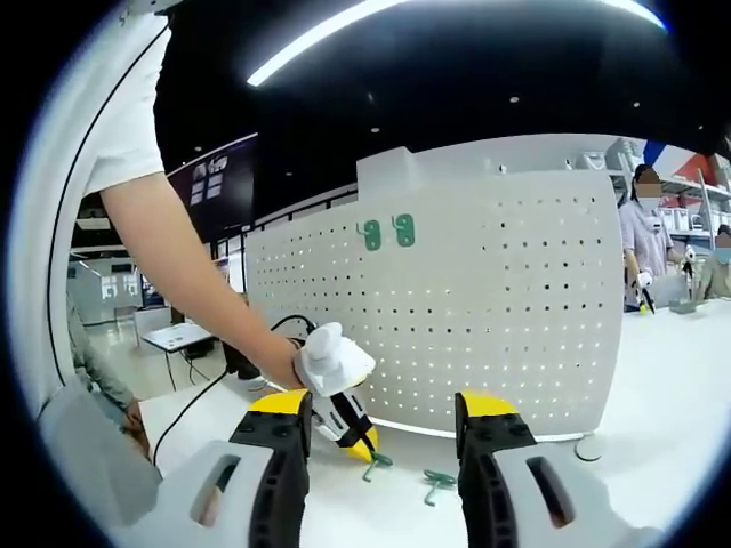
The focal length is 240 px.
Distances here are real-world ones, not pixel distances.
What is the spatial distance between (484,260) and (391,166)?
2.94 m

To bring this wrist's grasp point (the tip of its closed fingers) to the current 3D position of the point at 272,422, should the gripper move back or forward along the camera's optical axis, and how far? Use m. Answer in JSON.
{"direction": "back", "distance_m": 0.055}

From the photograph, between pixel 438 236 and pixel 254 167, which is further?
pixel 254 167

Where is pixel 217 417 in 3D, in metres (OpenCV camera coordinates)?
(-0.324, 0.276, 0.348)

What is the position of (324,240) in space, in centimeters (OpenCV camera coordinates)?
(-9.0, -6.6, 39.4)

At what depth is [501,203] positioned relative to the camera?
0.26 metres

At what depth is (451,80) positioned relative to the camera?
5.435 feet

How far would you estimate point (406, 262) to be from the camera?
32.7 centimetres

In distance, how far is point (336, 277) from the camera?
0.39m

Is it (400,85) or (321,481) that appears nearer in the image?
(321,481)

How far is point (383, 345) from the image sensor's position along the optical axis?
1.164 ft

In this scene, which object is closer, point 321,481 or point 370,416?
point 321,481

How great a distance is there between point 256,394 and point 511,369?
0.53 m

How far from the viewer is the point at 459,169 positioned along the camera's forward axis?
2555 millimetres

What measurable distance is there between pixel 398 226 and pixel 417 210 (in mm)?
35

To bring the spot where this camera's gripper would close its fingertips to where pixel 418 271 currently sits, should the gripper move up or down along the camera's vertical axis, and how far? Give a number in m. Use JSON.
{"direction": "up", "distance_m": 0.067}

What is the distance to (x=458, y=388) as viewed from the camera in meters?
0.30

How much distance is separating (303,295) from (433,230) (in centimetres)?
26.1

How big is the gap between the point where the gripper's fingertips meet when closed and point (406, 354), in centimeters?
21.8

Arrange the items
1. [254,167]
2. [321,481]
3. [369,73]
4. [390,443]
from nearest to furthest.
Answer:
1. [321,481]
2. [390,443]
3. [254,167]
4. [369,73]

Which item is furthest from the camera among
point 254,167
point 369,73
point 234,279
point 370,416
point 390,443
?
point 234,279

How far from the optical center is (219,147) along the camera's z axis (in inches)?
25.24

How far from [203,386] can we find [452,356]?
0.61 m

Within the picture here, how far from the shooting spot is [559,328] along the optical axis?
0.762 ft

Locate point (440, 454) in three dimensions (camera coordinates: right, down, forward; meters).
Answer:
(0.087, 0.248, 0.269)

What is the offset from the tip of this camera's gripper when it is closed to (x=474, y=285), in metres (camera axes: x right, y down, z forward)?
(0.108, -0.048, 0.157)

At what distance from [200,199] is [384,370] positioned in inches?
32.55
